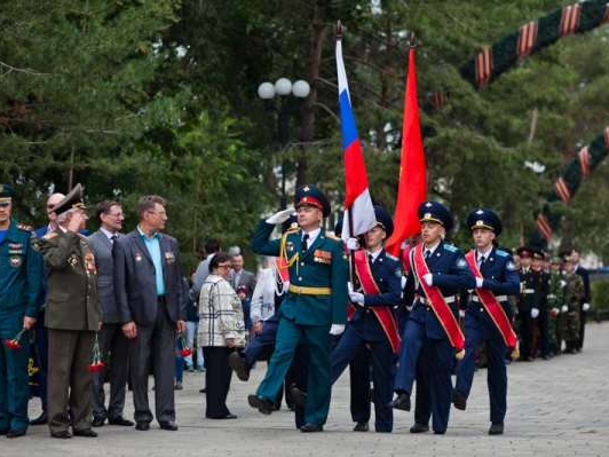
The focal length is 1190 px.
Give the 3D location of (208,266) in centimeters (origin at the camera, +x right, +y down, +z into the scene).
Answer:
(-104, 41, 1291)

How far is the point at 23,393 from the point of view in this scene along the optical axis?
9.99 meters

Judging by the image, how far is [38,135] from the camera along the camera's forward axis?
48.5 ft

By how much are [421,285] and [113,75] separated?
6.21m

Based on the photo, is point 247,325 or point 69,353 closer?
point 69,353

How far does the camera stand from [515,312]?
69.8 ft

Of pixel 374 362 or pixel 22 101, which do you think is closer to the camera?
pixel 374 362

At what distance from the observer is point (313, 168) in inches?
906

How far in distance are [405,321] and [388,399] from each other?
0.97m

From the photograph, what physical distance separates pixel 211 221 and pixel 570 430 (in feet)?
37.3

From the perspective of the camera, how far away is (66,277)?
32.9ft

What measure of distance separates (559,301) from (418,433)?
12.7 metres

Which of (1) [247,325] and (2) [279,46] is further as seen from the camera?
(2) [279,46]

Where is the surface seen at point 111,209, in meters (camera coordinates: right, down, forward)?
(-1.82, -0.18, 11.22)

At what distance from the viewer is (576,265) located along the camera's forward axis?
79.8 ft

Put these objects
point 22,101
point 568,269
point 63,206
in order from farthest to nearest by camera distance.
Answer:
1. point 568,269
2. point 22,101
3. point 63,206

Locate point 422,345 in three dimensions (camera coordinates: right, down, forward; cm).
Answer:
(107, 106, 1077)

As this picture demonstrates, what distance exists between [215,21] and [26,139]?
9.67m

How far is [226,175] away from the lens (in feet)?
84.6

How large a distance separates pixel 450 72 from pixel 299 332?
53.9 ft

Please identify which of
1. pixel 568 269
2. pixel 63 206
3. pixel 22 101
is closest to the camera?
pixel 63 206

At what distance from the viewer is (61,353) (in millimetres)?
9977

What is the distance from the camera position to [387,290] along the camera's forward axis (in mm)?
10909
